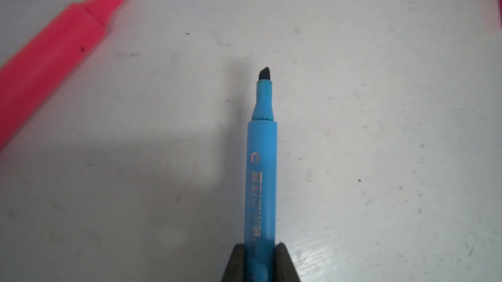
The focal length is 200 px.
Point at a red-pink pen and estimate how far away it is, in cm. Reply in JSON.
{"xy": [26, 81], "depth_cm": 8.0}
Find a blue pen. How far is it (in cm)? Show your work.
Pixel: (262, 127)
Opposite edges: (245, 192), (275, 193)
Apparent size = sqrt((275 - 245)^2 + (193 - 192)^2) = 30 px
Actual size ≈ 1.4 cm
Distance = focal length * actual size / apparent size = 200 * 1.4 / 30 = 9.3 cm
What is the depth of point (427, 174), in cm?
15.8
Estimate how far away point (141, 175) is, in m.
0.099
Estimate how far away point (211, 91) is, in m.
0.113
